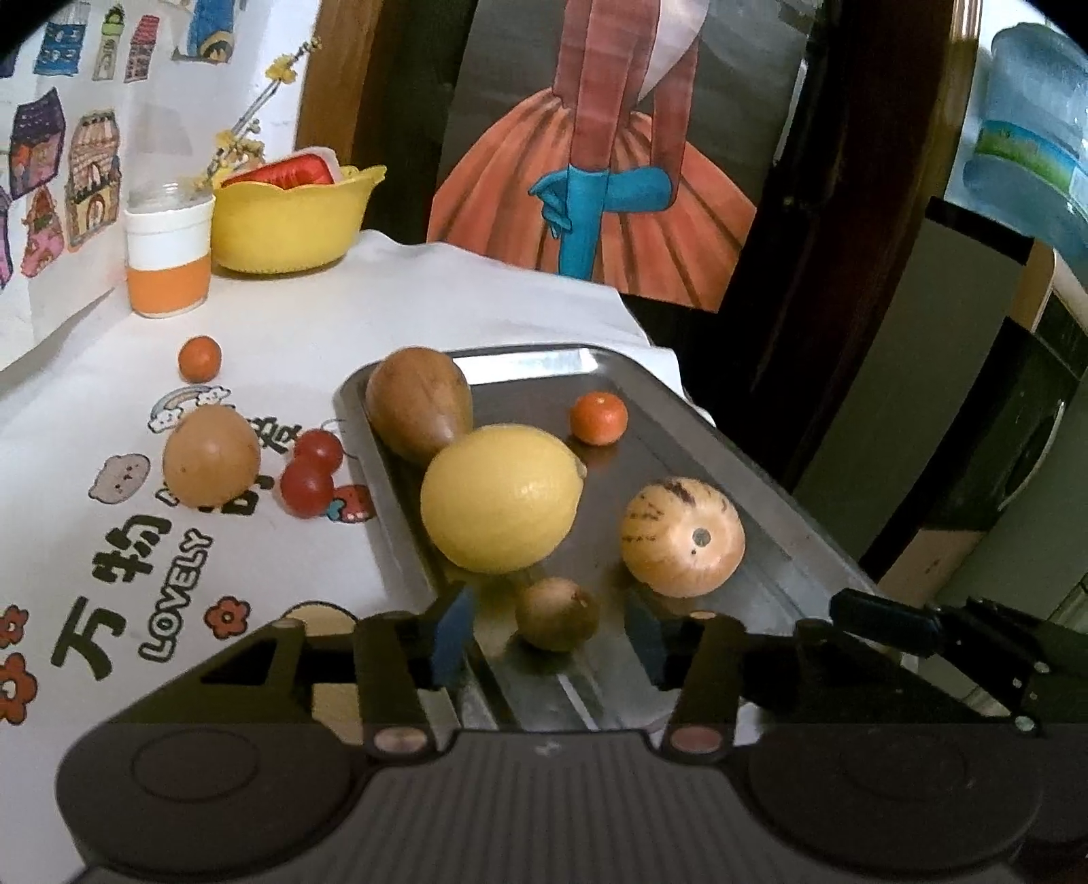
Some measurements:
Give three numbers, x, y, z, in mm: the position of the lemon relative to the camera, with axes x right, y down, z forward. [-17, 9, 175]
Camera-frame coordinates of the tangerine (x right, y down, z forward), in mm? [26, -30, 276]
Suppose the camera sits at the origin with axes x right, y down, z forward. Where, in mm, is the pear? [-60, -32, 221]
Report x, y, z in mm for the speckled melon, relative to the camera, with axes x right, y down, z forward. [51, 25, 189]
